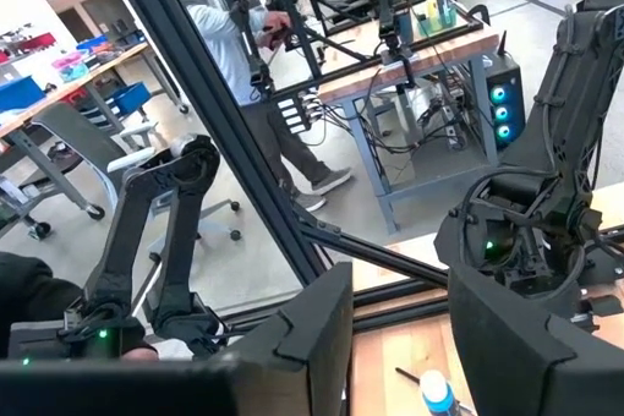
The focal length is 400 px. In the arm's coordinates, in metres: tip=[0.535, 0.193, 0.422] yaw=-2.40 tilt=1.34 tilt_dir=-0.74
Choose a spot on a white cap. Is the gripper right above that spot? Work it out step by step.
White cap: at (433, 384)
Where the gripper would land: below the image
Gap right in the image ≈ -0.056 m
Gap up in the image ≈ 0.171 m
Image right, in the arm's axes = (cos(yaw), sin(yaw)) = (cos(-2.40), sin(-2.40)) = (-0.737, -0.675)
Image up, in the arm's axes = (-sin(yaw), cos(yaw)) = (0.675, -0.737)
Move = gap right * image right + gap up * image up = -0.056 * (-0.737, -0.675) + 0.171 * (0.675, -0.737) = (0.157, -0.088) m
Target = tip + move = (0.535, 0.193) + (0.157, -0.088) = (0.692, 0.105) m
Distance to move = sqrt(0.157^2 + (-0.088)^2) = 0.180 m
Lined up (within 0.02 m)? 0.180 >= 0.02, so no
